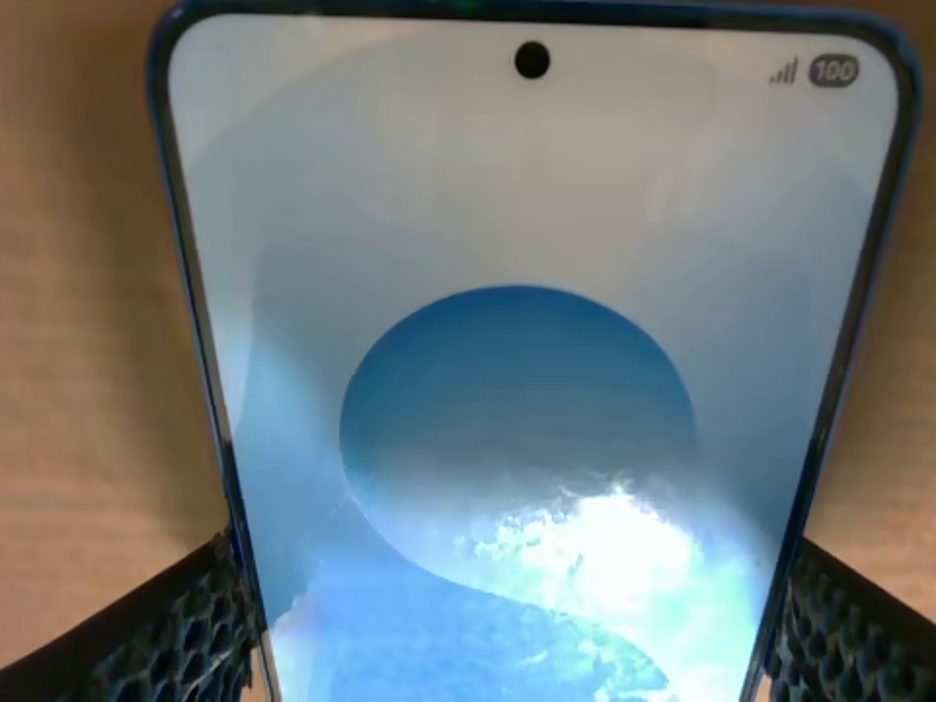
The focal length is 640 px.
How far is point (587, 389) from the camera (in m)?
0.075
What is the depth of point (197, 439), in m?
0.088
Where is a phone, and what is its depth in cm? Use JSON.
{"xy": [535, 203], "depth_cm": 6.6}
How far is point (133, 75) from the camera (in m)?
0.069
